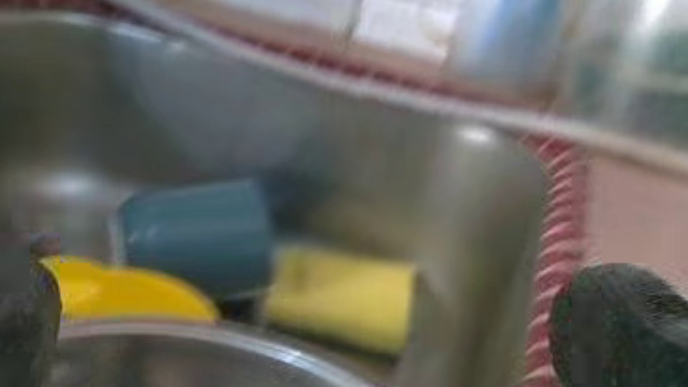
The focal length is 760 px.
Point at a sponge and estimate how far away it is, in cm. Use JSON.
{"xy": [350, 299], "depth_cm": 49.3}
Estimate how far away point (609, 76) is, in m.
0.406
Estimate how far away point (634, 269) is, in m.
0.097
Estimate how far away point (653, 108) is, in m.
0.398
